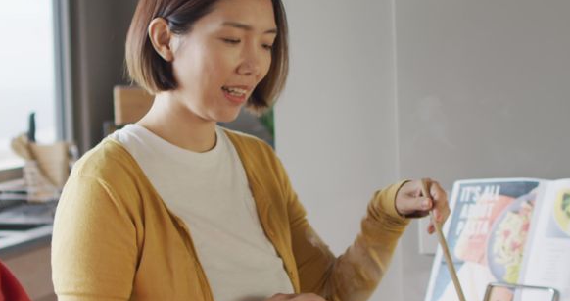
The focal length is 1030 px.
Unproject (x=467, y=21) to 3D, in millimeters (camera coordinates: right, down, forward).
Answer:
(394, -280, 2279)

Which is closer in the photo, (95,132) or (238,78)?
(238,78)

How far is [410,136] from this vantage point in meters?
2.33

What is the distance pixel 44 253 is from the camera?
3.04m

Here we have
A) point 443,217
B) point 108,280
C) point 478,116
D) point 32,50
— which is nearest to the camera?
point 108,280

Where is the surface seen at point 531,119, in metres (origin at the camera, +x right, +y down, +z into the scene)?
(0.52, -0.07, 2.25)

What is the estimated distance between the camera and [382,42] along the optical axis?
2.39 m

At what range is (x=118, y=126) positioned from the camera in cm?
377

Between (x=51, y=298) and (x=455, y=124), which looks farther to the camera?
(x=51, y=298)

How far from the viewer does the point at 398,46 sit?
232cm

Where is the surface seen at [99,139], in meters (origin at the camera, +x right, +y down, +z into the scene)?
(-0.80, -0.05, 4.37)

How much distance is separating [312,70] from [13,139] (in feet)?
5.14

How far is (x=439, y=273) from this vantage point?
2.13 m

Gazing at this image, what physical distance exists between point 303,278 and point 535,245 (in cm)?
52

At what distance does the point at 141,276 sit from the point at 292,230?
398mm

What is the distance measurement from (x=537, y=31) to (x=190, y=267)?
1112 millimetres

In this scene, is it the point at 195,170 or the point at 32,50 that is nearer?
the point at 195,170

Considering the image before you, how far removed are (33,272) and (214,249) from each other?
162cm

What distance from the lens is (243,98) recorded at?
154cm

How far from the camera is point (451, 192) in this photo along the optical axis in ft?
7.42

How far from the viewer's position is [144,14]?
156 centimetres

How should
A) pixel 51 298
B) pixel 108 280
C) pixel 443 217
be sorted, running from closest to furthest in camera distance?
pixel 108 280 → pixel 443 217 → pixel 51 298

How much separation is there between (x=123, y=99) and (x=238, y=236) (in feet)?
7.06
